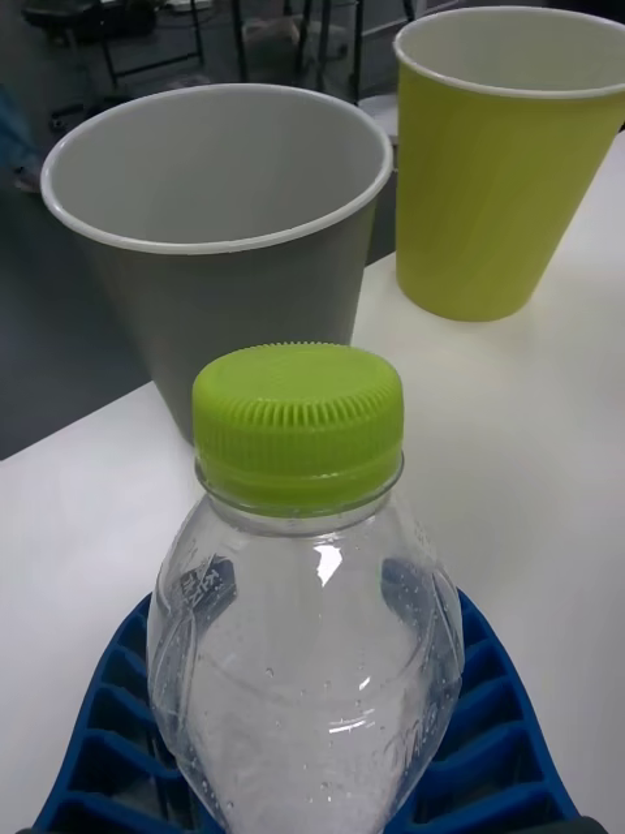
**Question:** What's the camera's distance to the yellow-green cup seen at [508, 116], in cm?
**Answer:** 36.7

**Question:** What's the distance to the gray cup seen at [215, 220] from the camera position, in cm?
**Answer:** 43.7

